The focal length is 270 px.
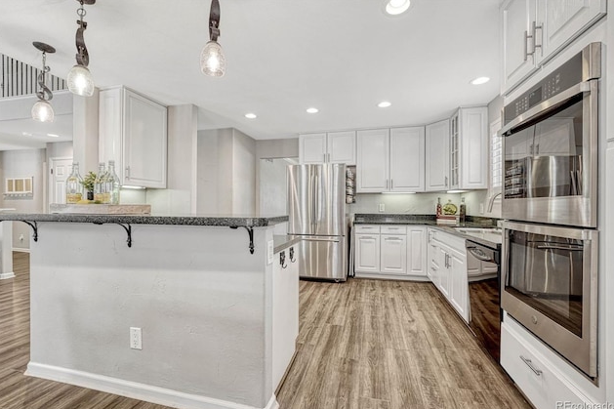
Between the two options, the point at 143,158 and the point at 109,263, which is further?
the point at 143,158

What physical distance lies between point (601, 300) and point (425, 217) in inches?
145

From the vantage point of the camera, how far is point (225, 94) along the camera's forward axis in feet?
10.4

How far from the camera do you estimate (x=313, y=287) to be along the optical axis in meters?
3.91

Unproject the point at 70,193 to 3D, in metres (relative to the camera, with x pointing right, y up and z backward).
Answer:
(-1.61, 0.07, -1.81)

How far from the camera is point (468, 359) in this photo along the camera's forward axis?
200 cm

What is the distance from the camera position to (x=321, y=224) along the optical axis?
422 cm

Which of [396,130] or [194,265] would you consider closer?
[194,265]

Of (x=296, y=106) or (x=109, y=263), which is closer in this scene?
(x=109, y=263)

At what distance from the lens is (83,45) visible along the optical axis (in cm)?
167

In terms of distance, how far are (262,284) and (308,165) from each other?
10.0 ft

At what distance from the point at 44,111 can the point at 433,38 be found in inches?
123

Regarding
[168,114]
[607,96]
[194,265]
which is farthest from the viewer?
[168,114]

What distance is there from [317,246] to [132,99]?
310 cm

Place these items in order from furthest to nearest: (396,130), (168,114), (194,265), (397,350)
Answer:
(396,130) > (168,114) > (397,350) > (194,265)

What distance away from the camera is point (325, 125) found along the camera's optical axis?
171 inches

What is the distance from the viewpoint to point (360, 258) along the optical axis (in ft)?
14.0

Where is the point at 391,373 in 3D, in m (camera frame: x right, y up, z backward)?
(0.59, -1.16, -1.83)

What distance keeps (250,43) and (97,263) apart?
1939mm

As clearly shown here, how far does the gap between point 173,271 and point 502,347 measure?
216 cm

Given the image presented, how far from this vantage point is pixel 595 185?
104 cm

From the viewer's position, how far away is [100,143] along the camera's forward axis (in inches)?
120

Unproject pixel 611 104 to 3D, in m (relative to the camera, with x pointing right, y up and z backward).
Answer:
(1.12, 0.37, -0.98)
